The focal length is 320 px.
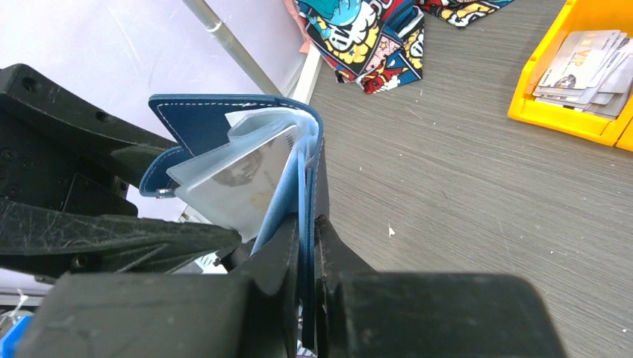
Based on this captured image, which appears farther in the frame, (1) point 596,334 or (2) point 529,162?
(2) point 529,162

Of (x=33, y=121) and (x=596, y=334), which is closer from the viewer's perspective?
(x=33, y=121)

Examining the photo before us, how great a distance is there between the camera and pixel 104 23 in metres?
0.464

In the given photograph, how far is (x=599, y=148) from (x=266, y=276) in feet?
1.629

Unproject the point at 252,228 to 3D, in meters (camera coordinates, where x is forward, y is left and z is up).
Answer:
(0.177, 0.033, -0.025)

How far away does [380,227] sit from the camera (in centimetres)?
49.3

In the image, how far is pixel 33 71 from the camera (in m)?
0.156

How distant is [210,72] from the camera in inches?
24.24

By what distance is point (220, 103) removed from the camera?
0.140 meters

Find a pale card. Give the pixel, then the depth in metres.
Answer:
(239, 179), 0.150 metres

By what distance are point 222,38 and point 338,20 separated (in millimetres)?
256

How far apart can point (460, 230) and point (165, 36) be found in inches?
21.65

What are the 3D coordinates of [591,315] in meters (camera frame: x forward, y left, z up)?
(0.349, -0.305, -0.145)

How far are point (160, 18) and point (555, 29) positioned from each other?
56.6cm

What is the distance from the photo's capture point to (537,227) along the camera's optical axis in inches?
15.78

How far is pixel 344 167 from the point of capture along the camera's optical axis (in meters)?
0.561

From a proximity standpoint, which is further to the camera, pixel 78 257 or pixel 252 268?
pixel 78 257

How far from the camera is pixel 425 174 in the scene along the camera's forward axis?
49.1 cm
